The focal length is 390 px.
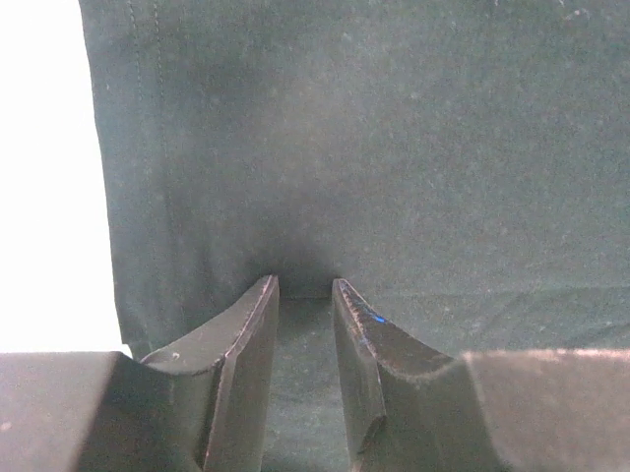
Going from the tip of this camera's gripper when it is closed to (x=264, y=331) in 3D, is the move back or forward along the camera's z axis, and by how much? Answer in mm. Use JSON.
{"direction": "back", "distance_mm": 41}

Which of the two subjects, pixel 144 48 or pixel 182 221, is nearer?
pixel 144 48

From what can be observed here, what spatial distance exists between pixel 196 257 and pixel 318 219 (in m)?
0.047

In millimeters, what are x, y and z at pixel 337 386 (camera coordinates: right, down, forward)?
(14, 67, 176)

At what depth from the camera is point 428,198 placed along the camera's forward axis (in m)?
0.135

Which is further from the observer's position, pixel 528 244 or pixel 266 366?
pixel 528 244

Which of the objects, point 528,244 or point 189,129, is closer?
point 189,129

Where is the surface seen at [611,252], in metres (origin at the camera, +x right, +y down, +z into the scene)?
(0.120, 0.005, 0.150)

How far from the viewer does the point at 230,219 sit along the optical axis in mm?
136

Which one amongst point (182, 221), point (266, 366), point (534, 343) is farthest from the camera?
point (534, 343)

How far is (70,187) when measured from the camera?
135mm

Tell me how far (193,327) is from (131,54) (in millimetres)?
99

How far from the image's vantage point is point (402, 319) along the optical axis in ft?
0.525

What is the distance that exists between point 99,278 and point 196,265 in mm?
40

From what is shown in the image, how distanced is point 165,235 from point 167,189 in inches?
0.69

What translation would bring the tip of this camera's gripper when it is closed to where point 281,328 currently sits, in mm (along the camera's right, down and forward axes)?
(-10, 19, 12)

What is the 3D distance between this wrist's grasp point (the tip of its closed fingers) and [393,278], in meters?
0.035

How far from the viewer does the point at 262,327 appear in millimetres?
103

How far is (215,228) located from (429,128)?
80mm

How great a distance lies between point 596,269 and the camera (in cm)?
15.4

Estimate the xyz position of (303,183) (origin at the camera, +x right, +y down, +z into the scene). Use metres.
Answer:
(-0.001, -0.019, 0.132)

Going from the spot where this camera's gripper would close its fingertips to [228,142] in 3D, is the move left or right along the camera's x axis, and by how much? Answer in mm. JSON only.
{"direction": "left", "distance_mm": 24}

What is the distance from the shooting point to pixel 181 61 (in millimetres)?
115

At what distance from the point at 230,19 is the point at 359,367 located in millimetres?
100

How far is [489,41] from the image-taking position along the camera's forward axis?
0.114 m

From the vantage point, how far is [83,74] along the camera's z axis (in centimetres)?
12.0

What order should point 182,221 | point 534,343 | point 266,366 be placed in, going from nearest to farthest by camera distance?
1. point 266,366
2. point 182,221
3. point 534,343
